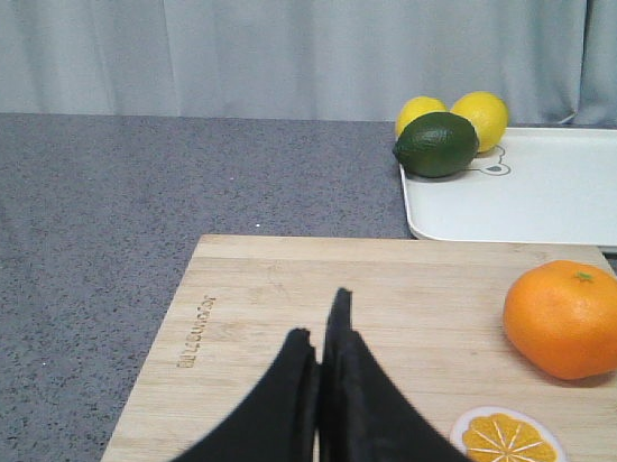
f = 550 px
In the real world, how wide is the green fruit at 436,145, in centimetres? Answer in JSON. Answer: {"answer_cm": 8.2}
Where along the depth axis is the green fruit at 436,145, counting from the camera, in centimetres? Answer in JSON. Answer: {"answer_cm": 55.2}
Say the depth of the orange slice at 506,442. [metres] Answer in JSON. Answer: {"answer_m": 0.289}
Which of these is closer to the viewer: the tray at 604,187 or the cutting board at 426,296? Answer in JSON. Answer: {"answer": "cutting board"}
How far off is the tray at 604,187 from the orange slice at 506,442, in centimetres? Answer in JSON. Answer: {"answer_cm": 38.1}
